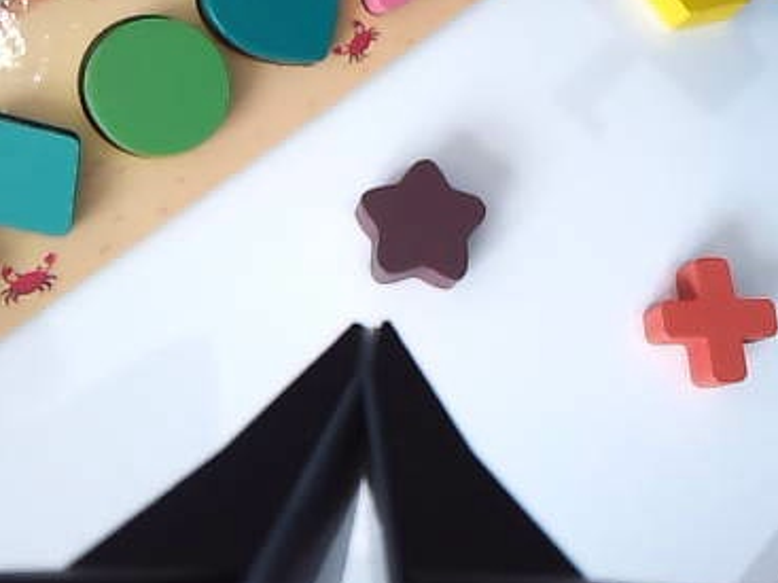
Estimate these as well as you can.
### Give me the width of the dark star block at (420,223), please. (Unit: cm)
Approximately 3.4 cm.

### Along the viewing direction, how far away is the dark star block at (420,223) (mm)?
Its depth is about 259 mm.

